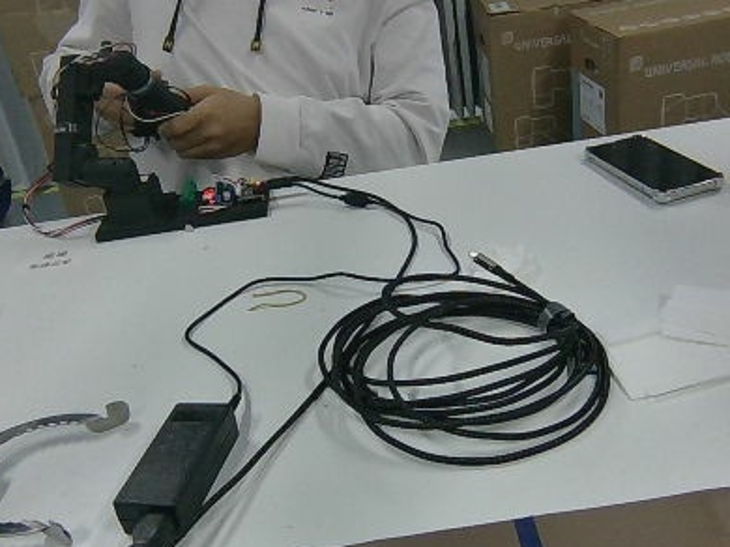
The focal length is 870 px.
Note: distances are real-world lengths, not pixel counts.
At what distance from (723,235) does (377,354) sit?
1.152 feet

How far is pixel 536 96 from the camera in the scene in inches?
112.67

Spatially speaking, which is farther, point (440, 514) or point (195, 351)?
point (195, 351)

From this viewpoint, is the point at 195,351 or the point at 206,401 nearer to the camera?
the point at 206,401

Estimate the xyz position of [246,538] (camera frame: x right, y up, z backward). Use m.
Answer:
(-0.076, -0.170, -0.556)

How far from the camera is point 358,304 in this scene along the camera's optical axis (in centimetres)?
79.5

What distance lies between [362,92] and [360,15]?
0.358 feet

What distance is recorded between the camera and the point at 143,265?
0.937 m

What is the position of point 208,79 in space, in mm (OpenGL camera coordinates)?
(-223, 277, -1275)

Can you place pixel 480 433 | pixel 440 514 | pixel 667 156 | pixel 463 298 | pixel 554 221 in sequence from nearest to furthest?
pixel 440 514, pixel 480 433, pixel 463 298, pixel 554 221, pixel 667 156

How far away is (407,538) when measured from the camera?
16.90 inches

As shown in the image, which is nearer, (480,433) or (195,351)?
(480,433)

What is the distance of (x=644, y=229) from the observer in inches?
32.80

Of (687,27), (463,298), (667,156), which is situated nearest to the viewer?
(463,298)

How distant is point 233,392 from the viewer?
703 mm

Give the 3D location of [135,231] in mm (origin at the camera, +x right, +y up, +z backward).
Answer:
(-261, 47, -1008)

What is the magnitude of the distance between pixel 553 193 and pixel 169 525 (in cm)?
55.9

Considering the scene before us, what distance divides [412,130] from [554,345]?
2.314ft

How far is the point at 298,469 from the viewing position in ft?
1.990

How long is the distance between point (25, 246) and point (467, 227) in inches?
20.25

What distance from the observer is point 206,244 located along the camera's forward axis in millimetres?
956

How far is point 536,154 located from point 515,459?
21.45 inches

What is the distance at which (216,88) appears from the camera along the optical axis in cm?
118.9
